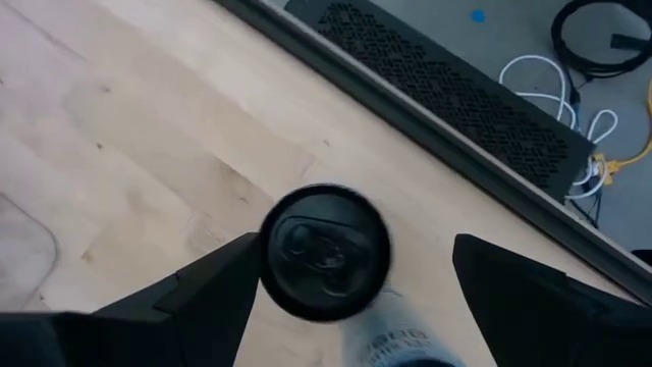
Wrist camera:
Operator: Tell which is farther away: the spot at 578,42 or the black frame rail at 428,143.
Robot: spot at 578,42
Operator: Tell which is farther away: the spot at 127,283 or the spot at 466,55.
Robot: spot at 466,55
Operator: Tell which is farther away: the spot at 562,17 or the spot at 444,165.
Robot: spot at 562,17
Operator: Tell which is farther away: the spot at 553,18 or the spot at 199,115.
Robot: spot at 553,18
Operator: If you stretched a string from the spot at 444,165 straight to the black frame rail at 428,143, how long would it be in inches?
Robot: 1.1
Operator: For the log: distance between the spot at 199,115 and the spot at 127,283 in inches?
Robot: 6.2
Operator: Calculate the distance from the spot at 578,42 to the spot at 466,55. Answer in inches.
Robot: 14.9
